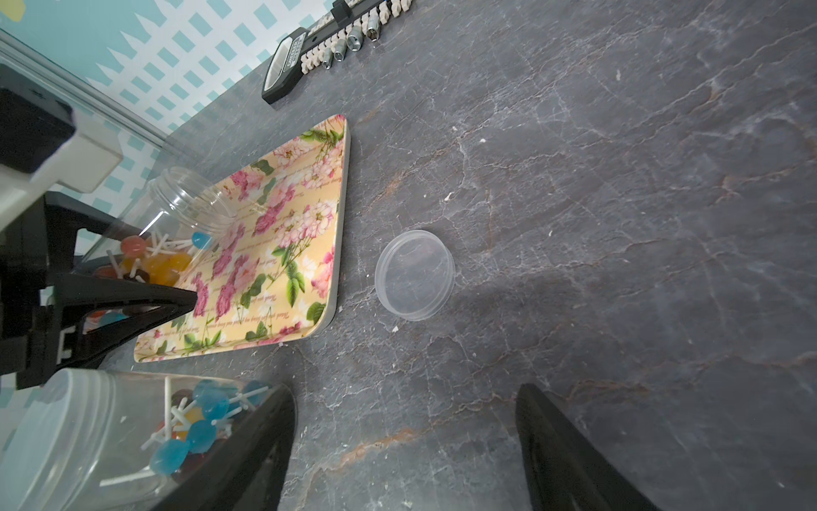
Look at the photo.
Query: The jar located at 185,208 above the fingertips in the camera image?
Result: Yes.
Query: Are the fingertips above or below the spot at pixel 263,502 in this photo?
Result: Above.
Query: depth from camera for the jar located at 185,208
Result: Approximately 0.211 metres.
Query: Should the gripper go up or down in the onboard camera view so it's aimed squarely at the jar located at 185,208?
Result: Up.
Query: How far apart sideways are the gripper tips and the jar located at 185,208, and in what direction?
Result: Left 0.161 metres.
